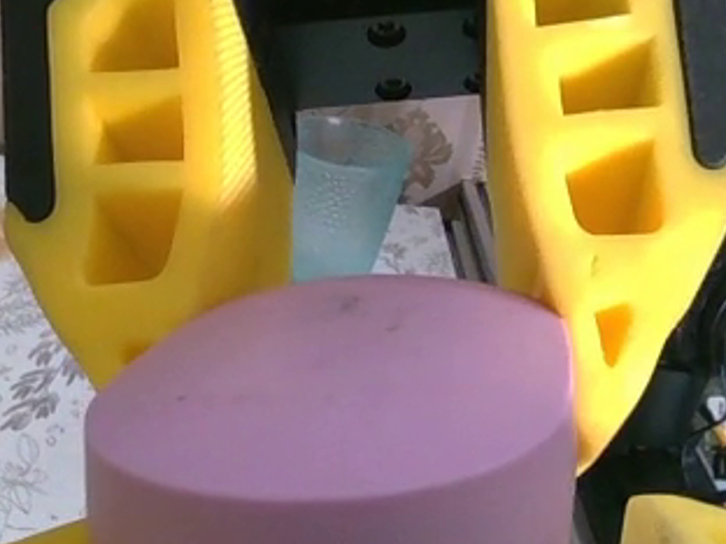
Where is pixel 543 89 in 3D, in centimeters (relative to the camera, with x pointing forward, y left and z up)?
(9.9, -2.0, 2.0)

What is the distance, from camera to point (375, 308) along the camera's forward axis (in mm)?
85

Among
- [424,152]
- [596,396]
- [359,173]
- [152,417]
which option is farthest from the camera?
[424,152]

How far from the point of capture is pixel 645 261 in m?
0.10

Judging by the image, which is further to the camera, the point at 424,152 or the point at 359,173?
the point at 424,152

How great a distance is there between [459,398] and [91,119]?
57 millimetres

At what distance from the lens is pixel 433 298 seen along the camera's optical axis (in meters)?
0.09

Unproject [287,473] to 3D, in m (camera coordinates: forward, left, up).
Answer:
(0.060, 0.005, -0.013)

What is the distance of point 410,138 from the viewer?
73.5cm

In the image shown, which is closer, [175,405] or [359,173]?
[175,405]

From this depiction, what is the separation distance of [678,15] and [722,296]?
13.14 inches

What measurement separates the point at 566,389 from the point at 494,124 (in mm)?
47

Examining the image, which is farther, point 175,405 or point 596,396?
point 596,396

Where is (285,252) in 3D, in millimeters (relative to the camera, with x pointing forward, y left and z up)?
(127, 11, 3)

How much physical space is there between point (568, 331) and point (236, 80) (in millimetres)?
48

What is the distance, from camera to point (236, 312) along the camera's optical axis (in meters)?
0.09

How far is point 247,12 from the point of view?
0.394 feet

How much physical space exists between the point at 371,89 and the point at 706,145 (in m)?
0.08

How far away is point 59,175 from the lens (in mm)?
101

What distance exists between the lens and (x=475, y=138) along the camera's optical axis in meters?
0.74

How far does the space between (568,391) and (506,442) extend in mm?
11

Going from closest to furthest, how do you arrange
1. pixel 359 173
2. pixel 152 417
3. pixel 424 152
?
pixel 152 417 < pixel 359 173 < pixel 424 152

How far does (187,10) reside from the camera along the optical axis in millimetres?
102
